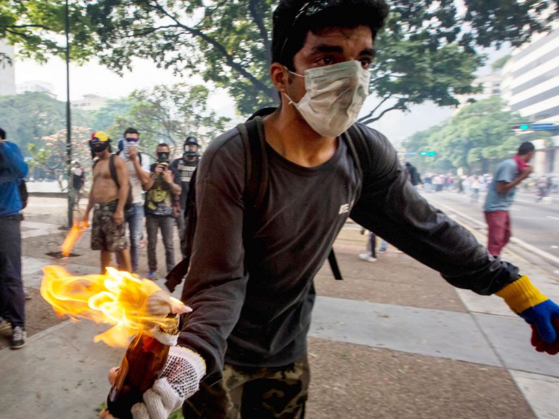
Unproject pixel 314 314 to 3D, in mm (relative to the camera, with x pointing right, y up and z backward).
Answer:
(408, -1248, -4920)

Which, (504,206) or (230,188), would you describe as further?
(504,206)

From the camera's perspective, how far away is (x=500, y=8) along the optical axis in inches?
492

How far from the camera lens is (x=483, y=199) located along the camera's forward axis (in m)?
34.5

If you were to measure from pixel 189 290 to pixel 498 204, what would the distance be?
6403 millimetres

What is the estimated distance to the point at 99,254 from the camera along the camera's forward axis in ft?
26.4

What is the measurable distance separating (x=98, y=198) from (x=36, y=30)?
30.0ft

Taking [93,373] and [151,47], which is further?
[151,47]

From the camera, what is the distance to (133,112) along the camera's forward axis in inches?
848

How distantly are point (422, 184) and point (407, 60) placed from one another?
23.9ft

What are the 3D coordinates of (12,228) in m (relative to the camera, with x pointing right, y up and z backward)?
(-2.66, -0.19, -4.03)

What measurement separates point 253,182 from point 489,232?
6305 mm

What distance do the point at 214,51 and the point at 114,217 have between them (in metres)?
11.6

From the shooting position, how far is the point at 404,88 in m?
16.6

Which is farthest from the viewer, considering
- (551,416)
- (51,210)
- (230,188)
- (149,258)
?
(51,210)

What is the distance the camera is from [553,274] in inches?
304

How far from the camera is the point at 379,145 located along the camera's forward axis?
172cm

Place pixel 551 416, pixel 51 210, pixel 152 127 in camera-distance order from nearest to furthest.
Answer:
pixel 551 416
pixel 51 210
pixel 152 127

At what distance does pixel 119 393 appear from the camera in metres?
0.91

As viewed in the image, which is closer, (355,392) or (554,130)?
(355,392)

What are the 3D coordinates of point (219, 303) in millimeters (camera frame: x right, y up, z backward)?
(-174, -269, -1185)

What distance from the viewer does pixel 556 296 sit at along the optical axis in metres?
6.03

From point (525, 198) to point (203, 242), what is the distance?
128 feet
